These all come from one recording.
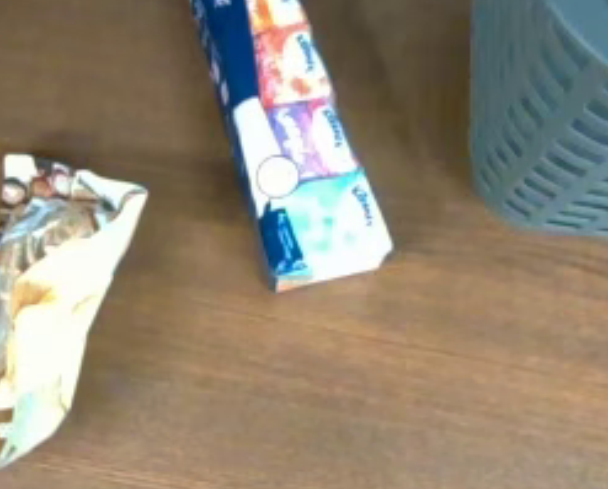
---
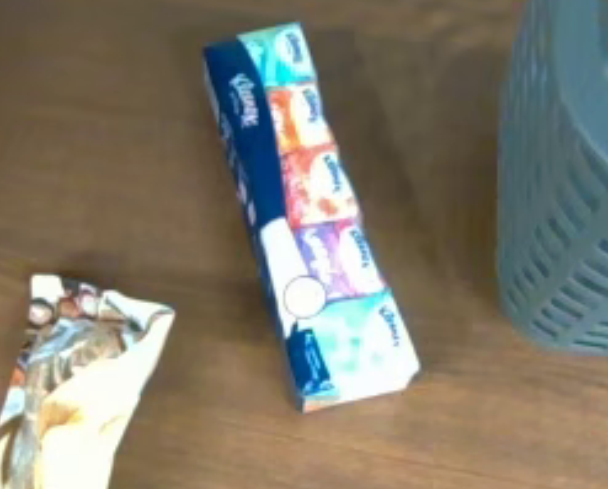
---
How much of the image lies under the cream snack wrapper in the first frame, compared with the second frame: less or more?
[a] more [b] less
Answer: a
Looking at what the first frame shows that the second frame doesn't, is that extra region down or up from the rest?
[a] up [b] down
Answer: b
